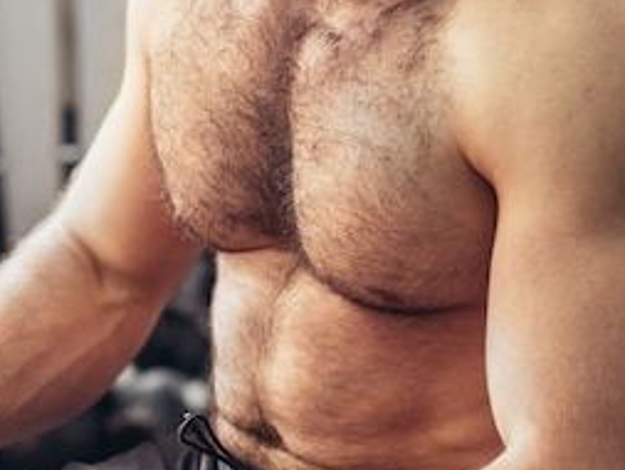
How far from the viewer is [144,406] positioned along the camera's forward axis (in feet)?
11.1

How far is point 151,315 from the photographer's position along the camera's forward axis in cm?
206

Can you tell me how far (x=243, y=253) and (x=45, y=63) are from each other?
1863mm

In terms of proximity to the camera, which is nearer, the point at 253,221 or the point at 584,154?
the point at 584,154

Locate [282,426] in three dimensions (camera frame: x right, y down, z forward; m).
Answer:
(-0.02, 0.15, 1.89)

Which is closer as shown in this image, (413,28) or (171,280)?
(413,28)

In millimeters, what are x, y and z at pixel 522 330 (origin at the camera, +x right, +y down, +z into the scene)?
(137, 62, 1616)

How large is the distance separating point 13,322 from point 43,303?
29 mm

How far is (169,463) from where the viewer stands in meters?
1.98

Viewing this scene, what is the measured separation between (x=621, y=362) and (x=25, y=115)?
7.46 ft

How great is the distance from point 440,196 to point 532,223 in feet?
0.36

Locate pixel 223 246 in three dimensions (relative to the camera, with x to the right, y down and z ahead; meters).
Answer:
(-0.07, 0.01, 1.93)

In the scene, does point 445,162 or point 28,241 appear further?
point 28,241

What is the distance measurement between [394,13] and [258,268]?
0.25 m

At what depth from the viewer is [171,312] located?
356 cm

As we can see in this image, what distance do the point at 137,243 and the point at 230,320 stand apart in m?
0.14

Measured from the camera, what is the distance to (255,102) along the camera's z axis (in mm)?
1876

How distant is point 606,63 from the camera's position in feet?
5.33

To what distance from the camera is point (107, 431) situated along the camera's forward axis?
11.1 feet

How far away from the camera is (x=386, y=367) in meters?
1.81

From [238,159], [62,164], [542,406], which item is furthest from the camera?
[62,164]

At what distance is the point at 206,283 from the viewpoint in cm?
361

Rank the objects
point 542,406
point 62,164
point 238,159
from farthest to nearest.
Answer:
point 62,164, point 238,159, point 542,406
